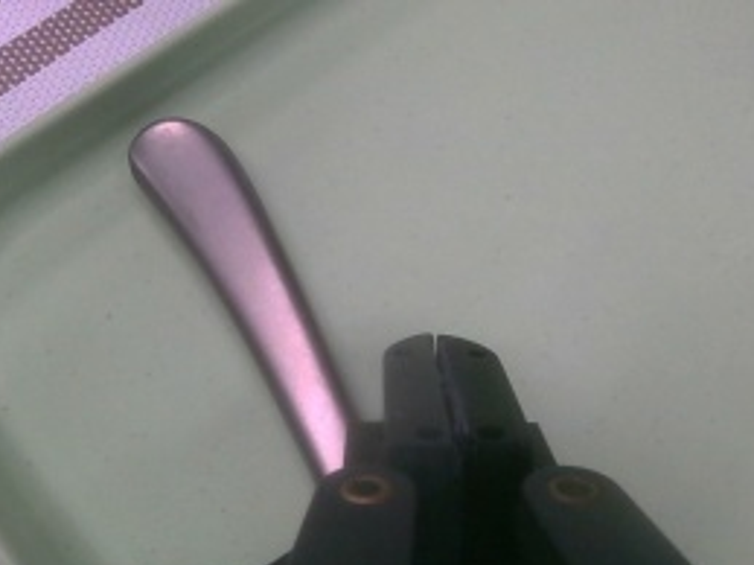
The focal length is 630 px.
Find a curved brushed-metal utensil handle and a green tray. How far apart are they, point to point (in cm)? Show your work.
Curved brushed-metal utensil handle: at (184, 167), depth: about 12.4 cm
Green tray: at (618, 187), depth: about 12.9 cm
Difference across the image: about 8.7 cm
Depth difference = 12.9 - 12.4 = 0.5 cm
Total distance = sqrt(difference across the image^2 + depth difference^2) = sqrt(8.7^2 + 0.5^2) = 8.7 cm
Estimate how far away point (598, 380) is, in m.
0.118
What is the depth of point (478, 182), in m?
0.128
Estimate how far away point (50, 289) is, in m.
0.119
